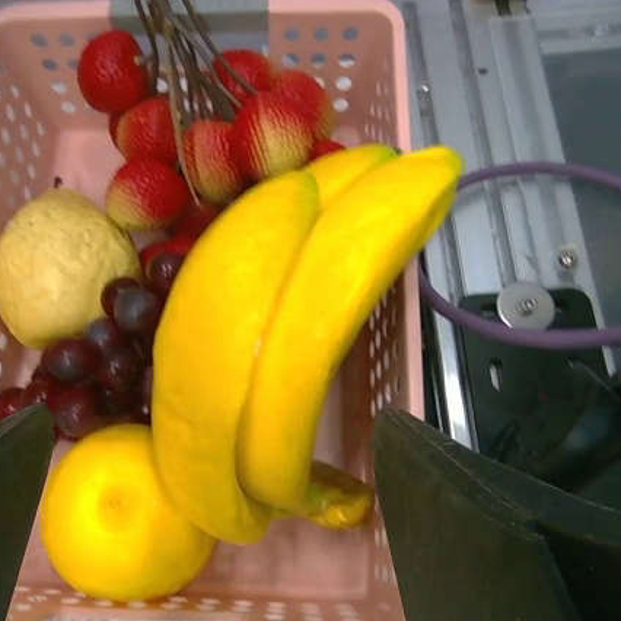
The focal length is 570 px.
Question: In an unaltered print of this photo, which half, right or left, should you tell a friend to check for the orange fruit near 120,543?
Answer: left

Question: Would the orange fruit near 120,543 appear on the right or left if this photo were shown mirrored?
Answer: right

